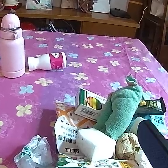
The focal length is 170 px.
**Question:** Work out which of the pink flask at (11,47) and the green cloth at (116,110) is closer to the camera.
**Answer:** green cloth

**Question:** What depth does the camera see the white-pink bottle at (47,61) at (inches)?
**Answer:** 18.6

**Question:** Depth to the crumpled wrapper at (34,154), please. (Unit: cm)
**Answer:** 23.7

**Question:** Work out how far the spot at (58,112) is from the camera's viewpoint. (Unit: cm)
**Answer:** 31.0

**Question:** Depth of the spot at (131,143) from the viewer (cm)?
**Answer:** 26.4

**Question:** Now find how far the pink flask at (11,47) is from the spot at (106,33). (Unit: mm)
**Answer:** 1271

